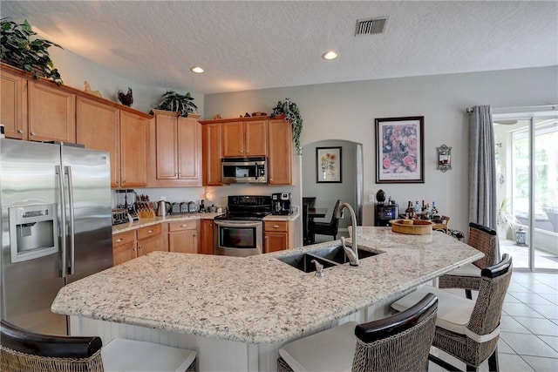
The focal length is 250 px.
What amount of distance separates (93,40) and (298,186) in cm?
317

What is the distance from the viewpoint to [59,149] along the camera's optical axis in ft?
6.59

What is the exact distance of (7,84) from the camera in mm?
1983

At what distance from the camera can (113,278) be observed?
52.6 inches

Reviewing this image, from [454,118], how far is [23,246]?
5083 mm

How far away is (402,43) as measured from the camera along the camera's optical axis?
2822mm

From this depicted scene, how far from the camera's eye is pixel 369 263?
151 cm

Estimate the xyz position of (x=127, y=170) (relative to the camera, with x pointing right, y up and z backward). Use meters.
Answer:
(-1.98, 0.20, -3.28)

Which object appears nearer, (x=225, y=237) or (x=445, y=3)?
(x=445, y=3)

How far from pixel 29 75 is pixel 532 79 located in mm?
5930

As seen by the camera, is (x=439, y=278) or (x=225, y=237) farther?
(x=225, y=237)

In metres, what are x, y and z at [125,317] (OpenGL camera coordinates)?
(-0.59, -0.50, -0.96)

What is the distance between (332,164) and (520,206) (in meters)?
3.52

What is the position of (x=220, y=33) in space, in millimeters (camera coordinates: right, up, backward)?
(-603, 1565, -2576)

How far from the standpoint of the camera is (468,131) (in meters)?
3.73

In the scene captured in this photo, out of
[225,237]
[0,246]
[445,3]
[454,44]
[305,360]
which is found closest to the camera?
[305,360]

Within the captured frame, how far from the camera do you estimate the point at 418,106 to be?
3838mm

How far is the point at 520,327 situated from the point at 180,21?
4.39 metres

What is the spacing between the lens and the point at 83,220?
7.16 feet

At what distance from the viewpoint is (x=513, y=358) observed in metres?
2.03

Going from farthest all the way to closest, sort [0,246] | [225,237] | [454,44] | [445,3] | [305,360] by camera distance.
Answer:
1. [225,237]
2. [454,44]
3. [445,3]
4. [0,246]
5. [305,360]

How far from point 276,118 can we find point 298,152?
645 mm

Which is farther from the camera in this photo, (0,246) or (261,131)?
(261,131)
